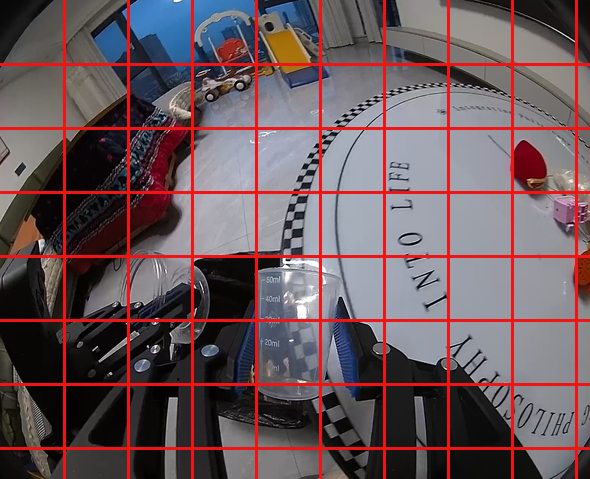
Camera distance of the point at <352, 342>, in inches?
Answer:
3.2
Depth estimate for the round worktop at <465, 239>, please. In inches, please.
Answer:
6.8
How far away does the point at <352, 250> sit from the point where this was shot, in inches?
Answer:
8.0
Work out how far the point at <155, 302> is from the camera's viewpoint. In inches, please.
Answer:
5.7
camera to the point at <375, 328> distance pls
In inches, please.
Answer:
6.3
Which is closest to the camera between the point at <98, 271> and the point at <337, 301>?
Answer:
point at <337, 301>
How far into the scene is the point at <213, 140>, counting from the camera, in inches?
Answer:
55.8
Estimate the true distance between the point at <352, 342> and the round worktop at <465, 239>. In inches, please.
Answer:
6.7
